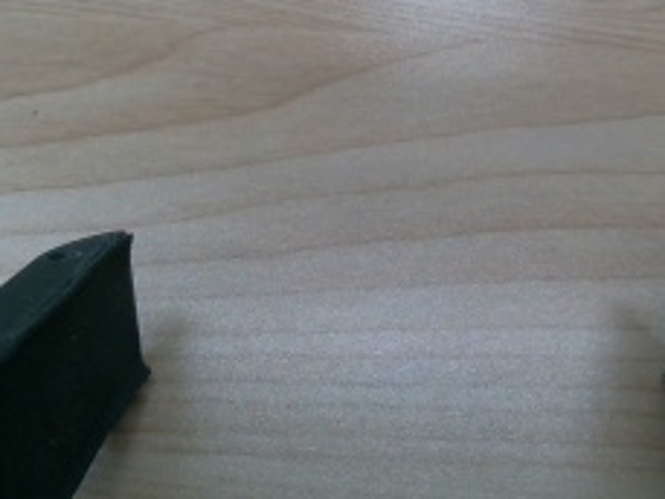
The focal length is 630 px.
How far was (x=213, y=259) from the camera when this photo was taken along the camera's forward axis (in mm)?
111

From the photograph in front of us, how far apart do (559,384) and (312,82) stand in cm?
7.3

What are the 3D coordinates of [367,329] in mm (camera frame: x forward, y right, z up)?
(105, 6, -13)

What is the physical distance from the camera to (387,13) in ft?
0.44

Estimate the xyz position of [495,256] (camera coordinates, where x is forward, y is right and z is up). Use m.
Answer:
(0.109, 0.028, -0.001)

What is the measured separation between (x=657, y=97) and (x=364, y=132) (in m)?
0.06

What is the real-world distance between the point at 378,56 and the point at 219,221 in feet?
0.16

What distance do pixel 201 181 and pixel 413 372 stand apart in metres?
0.05

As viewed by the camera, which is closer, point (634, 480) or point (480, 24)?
point (634, 480)

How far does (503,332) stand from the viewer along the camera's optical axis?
0.10 metres

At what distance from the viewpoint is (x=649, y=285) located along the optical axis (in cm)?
10.6

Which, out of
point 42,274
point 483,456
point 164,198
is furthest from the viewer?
point 164,198

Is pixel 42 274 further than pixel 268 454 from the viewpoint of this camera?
No

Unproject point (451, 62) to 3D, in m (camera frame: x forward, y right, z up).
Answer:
(0.128, 0.025, 0.039)

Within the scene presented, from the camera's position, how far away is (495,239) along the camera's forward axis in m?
0.11

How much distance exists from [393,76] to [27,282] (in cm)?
8.1

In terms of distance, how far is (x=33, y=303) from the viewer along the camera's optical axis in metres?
0.07

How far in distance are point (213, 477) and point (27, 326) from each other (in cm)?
4.2

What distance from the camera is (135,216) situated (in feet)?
0.38

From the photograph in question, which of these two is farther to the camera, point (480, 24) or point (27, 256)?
point (480, 24)

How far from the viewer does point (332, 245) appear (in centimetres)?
11.1

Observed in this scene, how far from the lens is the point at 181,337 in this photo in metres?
0.10

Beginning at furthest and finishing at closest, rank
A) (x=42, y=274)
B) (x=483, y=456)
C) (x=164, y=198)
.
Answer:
(x=164, y=198) → (x=483, y=456) → (x=42, y=274)
